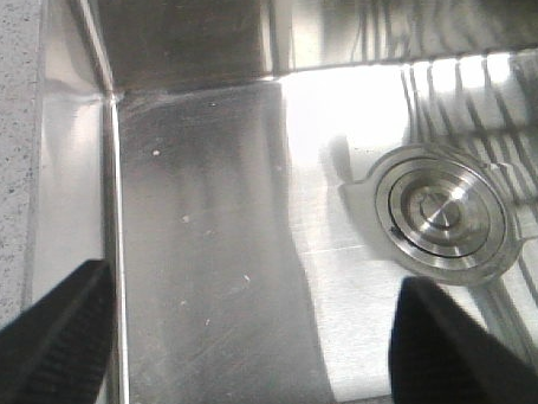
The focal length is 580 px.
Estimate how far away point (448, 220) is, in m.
0.500
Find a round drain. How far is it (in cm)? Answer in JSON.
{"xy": [442, 210], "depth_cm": 50.6}
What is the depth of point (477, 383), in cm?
7.8
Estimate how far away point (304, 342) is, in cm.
43.6
